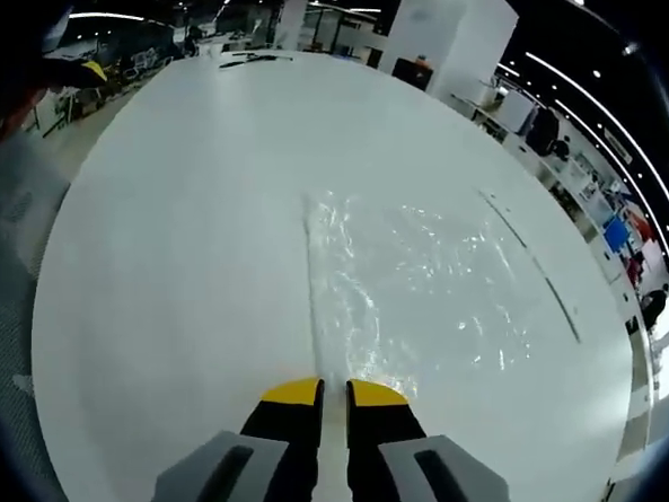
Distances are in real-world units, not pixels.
I want to know how far the spot at [336, 304] is from the spot at [161, 367].
approximately 12.1 cm
nearer the camera? the spot at [219, 257] or the spot at [161, 367]
the spot at [161, 367]
How far is the spot at [349, 107] from me, looking through this camera?
approximately 41.7 cm
Do you think the spot at [325, 264] or the spot at [357, 345] is closer to the camera?
the spot at [357, 345]
